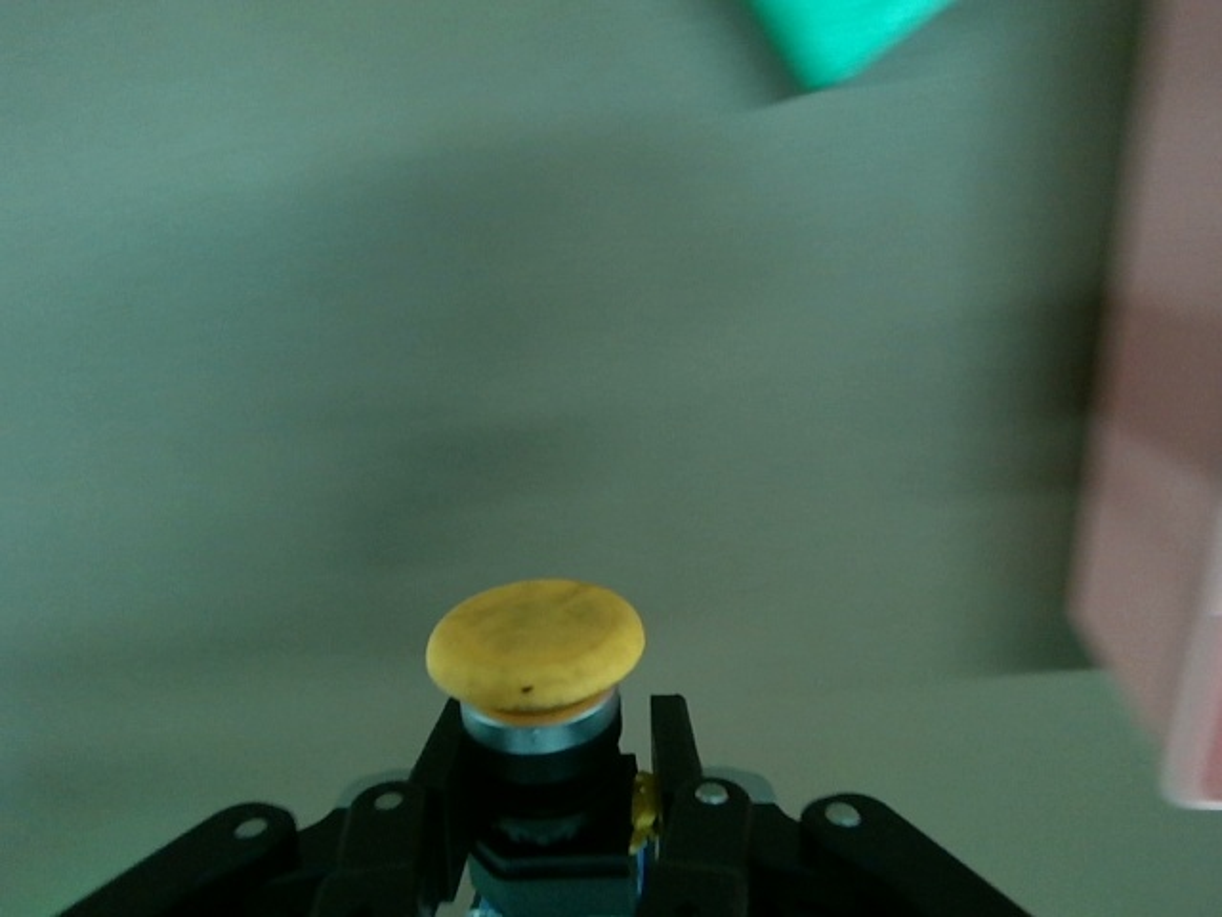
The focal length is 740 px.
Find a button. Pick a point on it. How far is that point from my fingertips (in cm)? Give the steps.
Where the fingertips would meet: at (566, 730), depth ≈ 16.4 cm
Button: at (535, 646), depth ≈ 12.5 cm
Ahead = object depth − fingertip depth = 12.5 − 16.4 = -3.9 cm
Right of the fingertips ≈ -0.3 cm
Down from the fingertips ≈ -2.9 cm
Straight-line distance = √(ahead² + right² + down²) = √((-3.9)² + (-0.3)² + (-2.9)²) = 4.9 cm
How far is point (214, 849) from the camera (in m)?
0.10
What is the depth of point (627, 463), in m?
0.34
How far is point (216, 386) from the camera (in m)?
0.34
